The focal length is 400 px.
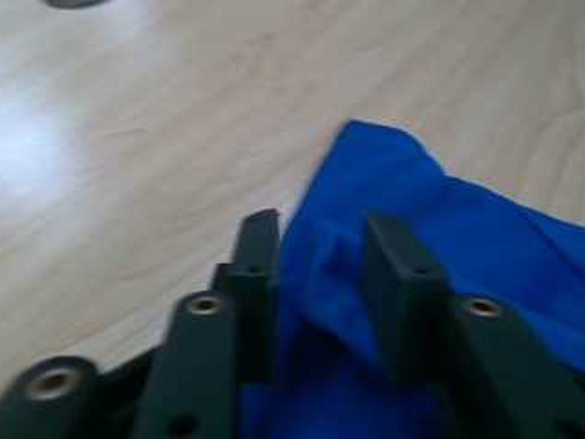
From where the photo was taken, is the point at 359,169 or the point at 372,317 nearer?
the point at 372,317

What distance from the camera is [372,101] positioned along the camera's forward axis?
0.633 ft

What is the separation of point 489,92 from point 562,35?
8.2 centimetres

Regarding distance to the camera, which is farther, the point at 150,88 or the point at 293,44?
the point at 293,44

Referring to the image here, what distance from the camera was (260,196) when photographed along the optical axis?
156mm

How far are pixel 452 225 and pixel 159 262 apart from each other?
0.102 metres

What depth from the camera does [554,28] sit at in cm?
23.9

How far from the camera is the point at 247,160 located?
0.167 metres

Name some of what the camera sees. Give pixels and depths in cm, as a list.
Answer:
- table (85, 138): 17.3 cm

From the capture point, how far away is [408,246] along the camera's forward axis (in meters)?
0.086

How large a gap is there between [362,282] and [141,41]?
0.196 metres

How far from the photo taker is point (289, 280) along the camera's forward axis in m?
0.115

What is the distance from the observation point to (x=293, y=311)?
0.106m

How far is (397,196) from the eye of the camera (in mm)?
149

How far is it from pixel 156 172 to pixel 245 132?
0.043 metres

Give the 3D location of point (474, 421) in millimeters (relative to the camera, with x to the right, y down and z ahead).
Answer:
(28, 31, 61)

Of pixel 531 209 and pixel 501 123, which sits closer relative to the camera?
pixel 531 209

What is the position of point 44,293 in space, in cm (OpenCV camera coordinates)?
(-8.2, 2.4, 12.9)
